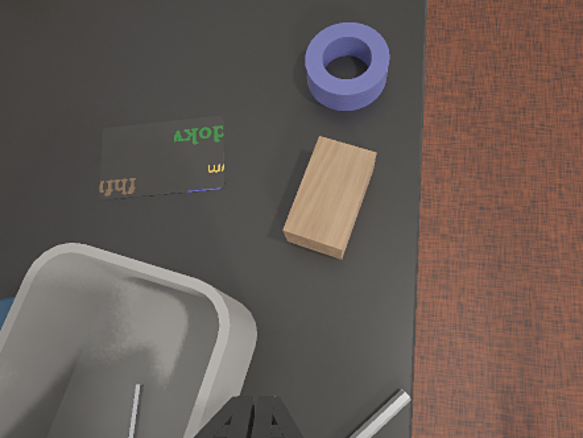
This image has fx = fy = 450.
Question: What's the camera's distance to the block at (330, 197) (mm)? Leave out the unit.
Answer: 260

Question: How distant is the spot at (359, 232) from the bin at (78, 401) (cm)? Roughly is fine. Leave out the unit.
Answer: 20

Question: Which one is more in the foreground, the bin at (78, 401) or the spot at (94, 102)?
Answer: bin at (78, 401)

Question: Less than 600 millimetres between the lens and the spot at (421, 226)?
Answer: Nope.

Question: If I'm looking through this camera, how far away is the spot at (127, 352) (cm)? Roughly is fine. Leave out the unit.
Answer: 27

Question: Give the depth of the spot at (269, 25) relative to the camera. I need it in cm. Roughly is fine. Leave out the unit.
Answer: 33

